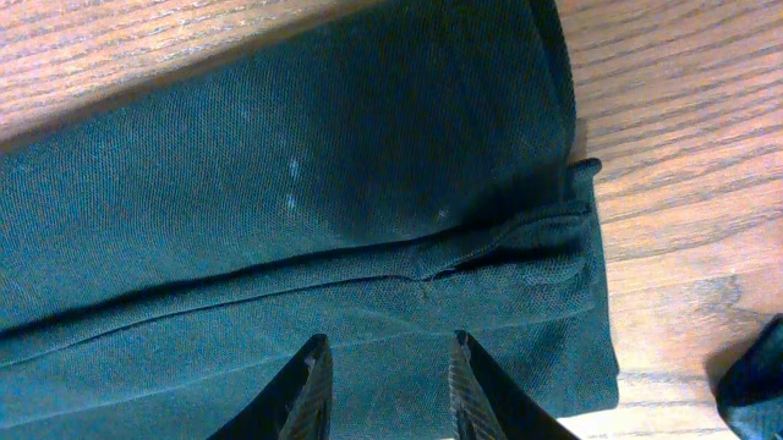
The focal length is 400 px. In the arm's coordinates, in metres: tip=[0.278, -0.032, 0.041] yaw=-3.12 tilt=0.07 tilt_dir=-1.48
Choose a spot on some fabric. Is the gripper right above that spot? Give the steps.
Fabric: at (333, 191)
Spot straight below the gripper: (388, 267)
Offset right in the image ≈ -0.018 m
Offset up in the image ≈ 0.028 m
Image right, in the arm's axes = (cos(yaw), sin(yaw)) = (cos(-3.12), sin(-3.12)) = (-1.000, -0.022)
Image up, in the arm's axes = (-sin(yaw), cos(yaw)) = (0.022, -1.000)
Move = offset right × image right + offset up × image up = -0.018 × (-1.000, -0.022) + 0.028 × (0.022, -1.000) = (0.019, -0.028) m
New position = tip + move = (0.278, -0.032) + (0.019, -0.028) = (0.297, -0.060) m
Length of the move = √(0.019² + (-0.028)²) = 0.034 m
Lined up (within 0.02 m)? 0.034 ≥ 0.02, so no
